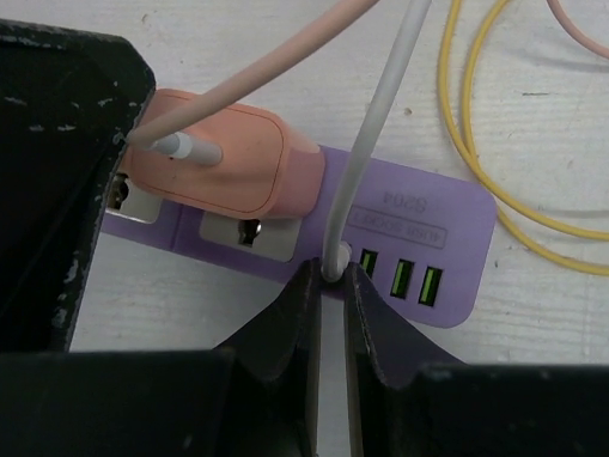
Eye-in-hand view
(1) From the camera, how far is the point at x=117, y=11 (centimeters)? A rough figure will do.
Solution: about 20cm
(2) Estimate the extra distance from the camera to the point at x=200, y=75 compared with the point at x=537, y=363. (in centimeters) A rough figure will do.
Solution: about 16cm
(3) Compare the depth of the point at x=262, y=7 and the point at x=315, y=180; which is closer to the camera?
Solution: the point at x=315, y=180
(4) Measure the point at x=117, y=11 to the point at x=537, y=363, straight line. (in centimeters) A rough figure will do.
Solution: about 21cm
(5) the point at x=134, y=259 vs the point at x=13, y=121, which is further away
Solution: the point at x=134, y=259
